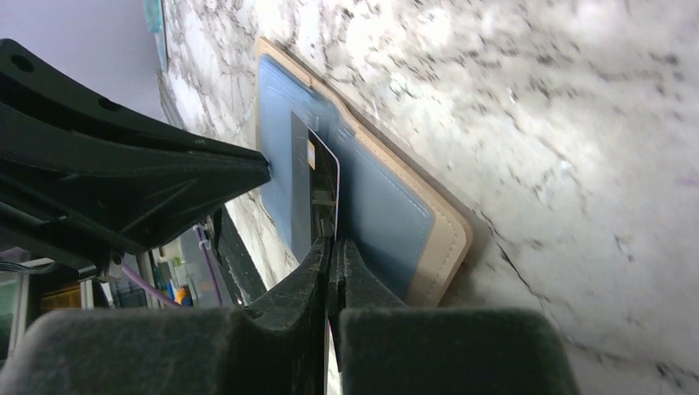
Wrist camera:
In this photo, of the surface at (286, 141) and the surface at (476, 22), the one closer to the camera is the surface at (476, 22).
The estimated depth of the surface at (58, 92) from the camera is 5.8 in.
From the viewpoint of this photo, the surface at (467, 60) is 3.7 in away.
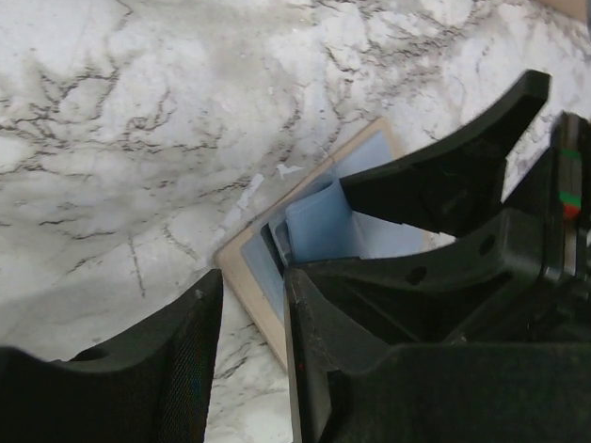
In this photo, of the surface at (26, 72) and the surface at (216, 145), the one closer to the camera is the surface at (26, 72).
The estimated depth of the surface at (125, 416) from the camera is 2.0 in.
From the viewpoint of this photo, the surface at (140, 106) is 7.0 in away.
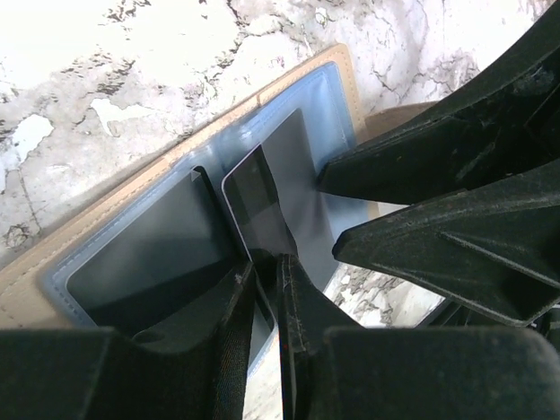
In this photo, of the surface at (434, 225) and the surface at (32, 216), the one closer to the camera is the surface at (32, 216).
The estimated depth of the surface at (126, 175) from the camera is 4.4 in.
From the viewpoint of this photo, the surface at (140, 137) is 4.4 in away.
